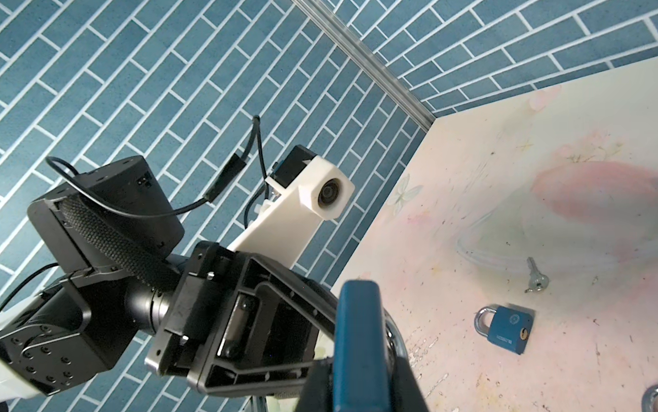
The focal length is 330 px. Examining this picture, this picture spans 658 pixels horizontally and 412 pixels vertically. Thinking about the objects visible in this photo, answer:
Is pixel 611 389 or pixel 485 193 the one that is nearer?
pixel 611 389

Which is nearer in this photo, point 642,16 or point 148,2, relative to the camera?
point 642,16

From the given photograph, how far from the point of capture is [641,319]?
246 millimetres

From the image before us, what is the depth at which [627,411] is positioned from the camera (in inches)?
8.93

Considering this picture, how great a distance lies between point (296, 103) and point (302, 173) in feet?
1.919

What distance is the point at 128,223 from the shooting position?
20.0 centimetres

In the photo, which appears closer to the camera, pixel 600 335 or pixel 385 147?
pixel 600 335

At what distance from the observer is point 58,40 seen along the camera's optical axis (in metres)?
0.624

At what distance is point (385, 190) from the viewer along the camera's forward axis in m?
0.826

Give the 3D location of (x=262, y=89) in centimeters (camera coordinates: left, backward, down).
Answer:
(14.3, -72.8, -24.1)

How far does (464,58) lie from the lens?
0.588 meters

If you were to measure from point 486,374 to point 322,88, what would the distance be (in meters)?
0.628

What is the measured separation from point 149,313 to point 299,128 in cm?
58.9

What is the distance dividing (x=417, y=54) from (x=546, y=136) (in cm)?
32.6

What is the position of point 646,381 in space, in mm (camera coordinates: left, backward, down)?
(-230, -225, 118)

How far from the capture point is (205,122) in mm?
701

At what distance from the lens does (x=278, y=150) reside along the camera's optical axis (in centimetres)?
74.8

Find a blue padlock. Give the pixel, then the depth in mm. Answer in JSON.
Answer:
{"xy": [358, 337], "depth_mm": 81}
